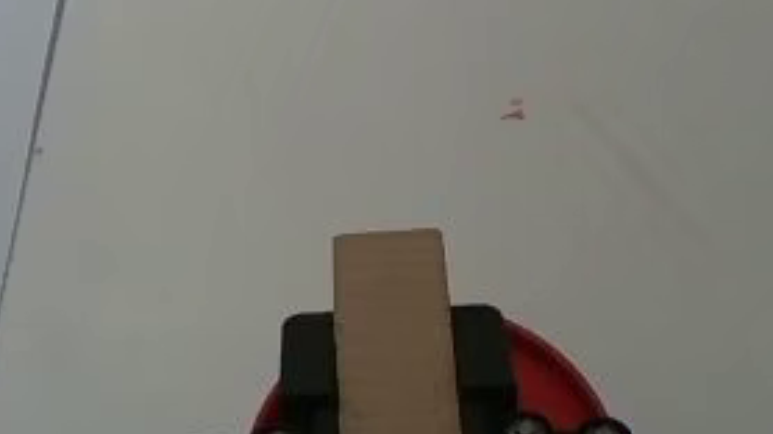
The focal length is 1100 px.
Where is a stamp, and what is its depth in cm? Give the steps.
Location: (396, 357)
Edge pixels: (339, 402), (458, 396)
Size in the image = sqrt((458 - 339)^2 + (402 - 396)^2) = 119 px
Real size: about 1.7 cm
Depth = focal length * real size / size in the image = 1100 * 1.7 / 119 = 15.7 cm
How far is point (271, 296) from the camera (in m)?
0.220
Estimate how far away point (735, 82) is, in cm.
24.5
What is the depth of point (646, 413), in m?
0.200
